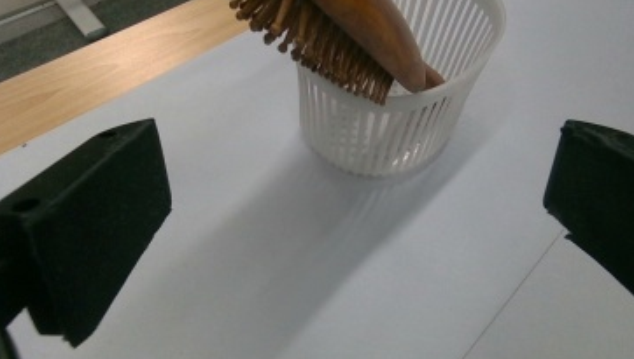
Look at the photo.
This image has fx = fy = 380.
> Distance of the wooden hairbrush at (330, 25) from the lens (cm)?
Approximately 12.8 centimetres.
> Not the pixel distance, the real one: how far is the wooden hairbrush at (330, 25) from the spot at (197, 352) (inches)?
The distance is about 7.2 inches.
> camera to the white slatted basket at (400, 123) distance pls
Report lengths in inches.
Somewhere near 8.2 inches.
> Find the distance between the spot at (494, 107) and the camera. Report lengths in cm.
30.6 centimetres.
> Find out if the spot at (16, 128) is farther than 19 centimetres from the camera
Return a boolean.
true
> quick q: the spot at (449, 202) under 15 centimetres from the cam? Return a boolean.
false
